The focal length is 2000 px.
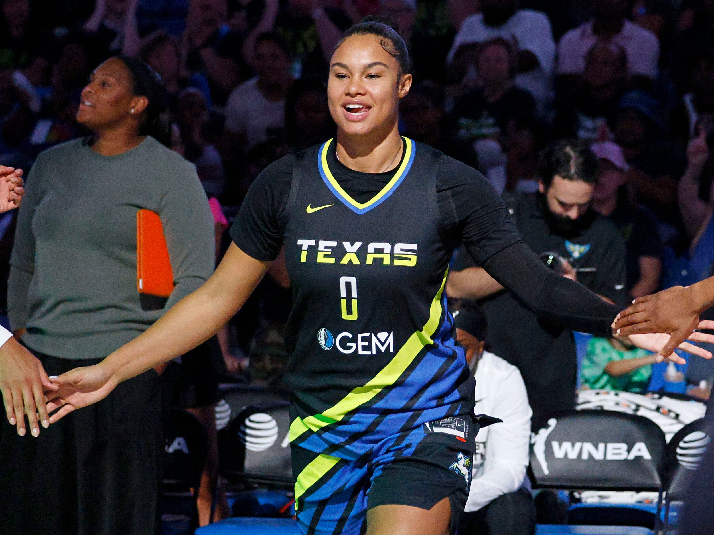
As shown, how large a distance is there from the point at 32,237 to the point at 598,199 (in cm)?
544

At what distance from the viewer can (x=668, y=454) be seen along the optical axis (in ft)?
28.8

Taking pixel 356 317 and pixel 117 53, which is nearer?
pixel 356 317

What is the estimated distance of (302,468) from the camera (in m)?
6.09

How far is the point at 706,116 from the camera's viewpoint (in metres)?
13.5

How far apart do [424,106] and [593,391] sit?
366 centimetres

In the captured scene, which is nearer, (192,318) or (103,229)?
(192,318)

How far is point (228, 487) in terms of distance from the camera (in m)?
11.0

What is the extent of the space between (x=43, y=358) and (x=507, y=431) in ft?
6.91

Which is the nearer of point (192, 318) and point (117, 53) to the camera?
point (192, 318)

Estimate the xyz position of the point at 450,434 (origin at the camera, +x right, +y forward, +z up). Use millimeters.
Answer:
(271, 5804, -486)

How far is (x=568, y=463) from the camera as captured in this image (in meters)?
8.99

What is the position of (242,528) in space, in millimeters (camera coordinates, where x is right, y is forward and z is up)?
(-489, 8541, -1118)

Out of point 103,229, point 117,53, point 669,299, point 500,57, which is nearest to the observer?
point 669,299

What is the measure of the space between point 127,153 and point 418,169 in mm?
2416

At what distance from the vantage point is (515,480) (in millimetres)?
8466

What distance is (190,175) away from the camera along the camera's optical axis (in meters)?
8.18

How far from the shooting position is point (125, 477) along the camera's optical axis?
25.9 ft

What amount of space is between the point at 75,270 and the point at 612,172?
5.71 metres

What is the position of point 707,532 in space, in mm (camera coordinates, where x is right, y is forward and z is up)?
(358, 2038, -271)

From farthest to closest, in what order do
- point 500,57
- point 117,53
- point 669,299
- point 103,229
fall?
point 117,53, point 500,57, point 103,229, point 669,299

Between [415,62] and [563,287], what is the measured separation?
33.1 feet

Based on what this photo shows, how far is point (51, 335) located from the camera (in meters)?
7.84
